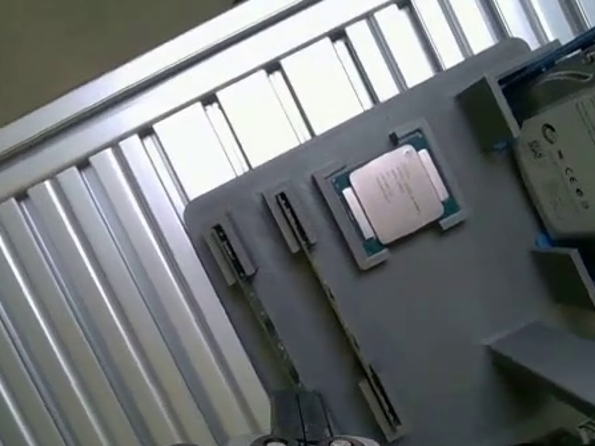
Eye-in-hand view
Q: distance from camera to the gray holder near x=470, y=296? Reply in plain English.
A: Depth: 29 cm.
Q: From this vantage point, how far off is the surface at x=302, y=429? Reply in plain English.
A: Depth: 12 cm.
Q: From this vantage point, how far off is the surface at x=398, y=225? Reply in plain English.
A: Roughly 28 cm.
Q: Say how far the surface at x=302, y=429 is from the square silver chip near x=393, y=193. Reply in plain English.
A: About 17 cm.
Q: How far does the camera sit from the square silver chip near x=393, y=193? Reply in plain English.
A: About 28 cm from the camera.
